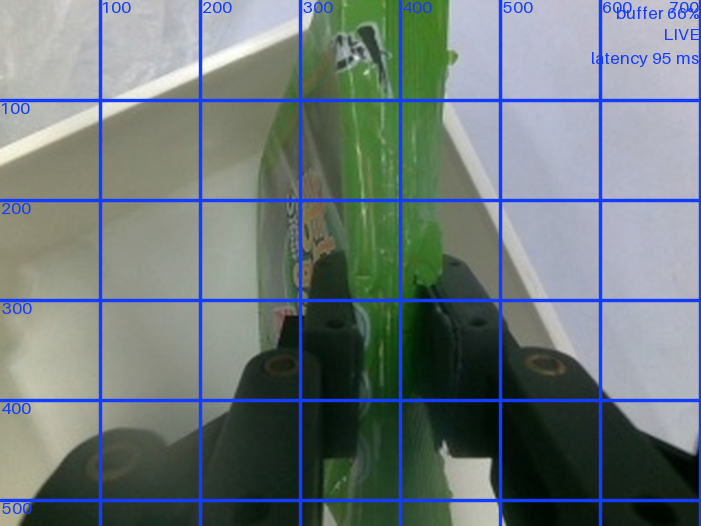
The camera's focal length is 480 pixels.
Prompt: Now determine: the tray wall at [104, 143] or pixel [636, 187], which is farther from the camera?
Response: pixel [636, 187]

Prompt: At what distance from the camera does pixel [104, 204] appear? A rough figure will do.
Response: 18 cm

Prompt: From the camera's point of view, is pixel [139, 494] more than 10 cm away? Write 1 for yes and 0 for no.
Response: 0

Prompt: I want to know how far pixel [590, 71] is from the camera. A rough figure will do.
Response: 23 cm

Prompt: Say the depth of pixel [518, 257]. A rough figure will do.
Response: 14 cm

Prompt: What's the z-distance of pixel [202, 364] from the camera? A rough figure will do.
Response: 21 cm

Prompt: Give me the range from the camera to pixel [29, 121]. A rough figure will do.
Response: 16 cm

